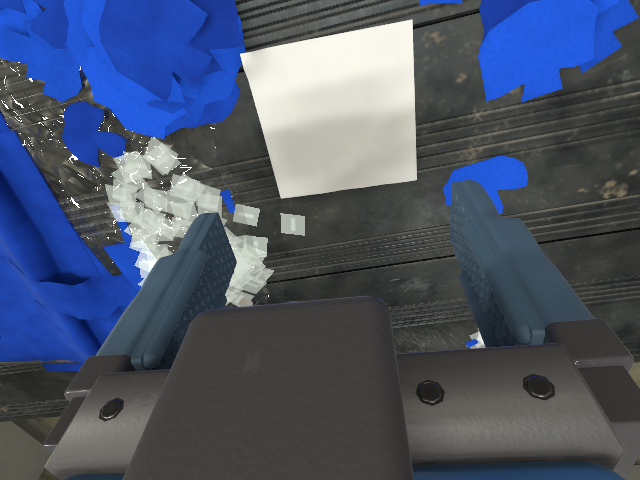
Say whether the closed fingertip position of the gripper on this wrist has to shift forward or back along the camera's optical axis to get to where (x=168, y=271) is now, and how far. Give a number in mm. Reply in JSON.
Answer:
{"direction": "back", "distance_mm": 34}

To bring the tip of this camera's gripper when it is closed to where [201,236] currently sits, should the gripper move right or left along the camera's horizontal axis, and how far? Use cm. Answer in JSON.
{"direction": "left", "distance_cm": 5.2}

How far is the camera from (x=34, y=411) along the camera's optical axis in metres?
0.524

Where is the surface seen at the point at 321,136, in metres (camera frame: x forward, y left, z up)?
(0.272, -0.001, 0.076)

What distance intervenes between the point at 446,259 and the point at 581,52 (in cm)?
17.7

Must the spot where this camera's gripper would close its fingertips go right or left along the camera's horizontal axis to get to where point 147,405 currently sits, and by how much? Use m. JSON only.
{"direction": "left", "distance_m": 0.040}

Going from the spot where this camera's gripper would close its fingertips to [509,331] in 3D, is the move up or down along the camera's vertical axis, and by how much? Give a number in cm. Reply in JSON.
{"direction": "down", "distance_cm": 3.0}

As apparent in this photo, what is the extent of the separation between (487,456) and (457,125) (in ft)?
0.818

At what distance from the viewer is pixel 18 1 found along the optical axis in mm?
228

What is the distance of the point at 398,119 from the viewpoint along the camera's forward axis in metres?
0.263

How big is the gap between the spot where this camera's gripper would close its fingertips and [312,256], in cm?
18.5

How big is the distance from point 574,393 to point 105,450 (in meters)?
0.081

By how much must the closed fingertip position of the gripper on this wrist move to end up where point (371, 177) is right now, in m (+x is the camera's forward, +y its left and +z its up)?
(0.132, -0.034, 0.043)

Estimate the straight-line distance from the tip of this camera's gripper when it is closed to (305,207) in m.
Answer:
0.154

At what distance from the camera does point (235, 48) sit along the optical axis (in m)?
0.240

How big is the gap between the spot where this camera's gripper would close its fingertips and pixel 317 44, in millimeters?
144

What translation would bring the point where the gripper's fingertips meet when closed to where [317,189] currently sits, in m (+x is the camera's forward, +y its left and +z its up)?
(0.140, 0.008, 0.034)

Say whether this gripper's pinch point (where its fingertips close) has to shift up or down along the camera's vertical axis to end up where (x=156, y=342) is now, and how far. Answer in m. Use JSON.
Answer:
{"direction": "down", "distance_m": 0.034}

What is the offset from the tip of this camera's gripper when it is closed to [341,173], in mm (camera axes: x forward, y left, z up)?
(129, -10, 45)

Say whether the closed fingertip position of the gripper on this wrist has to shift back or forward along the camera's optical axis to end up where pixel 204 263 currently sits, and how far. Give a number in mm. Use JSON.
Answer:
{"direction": "back", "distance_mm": 26}
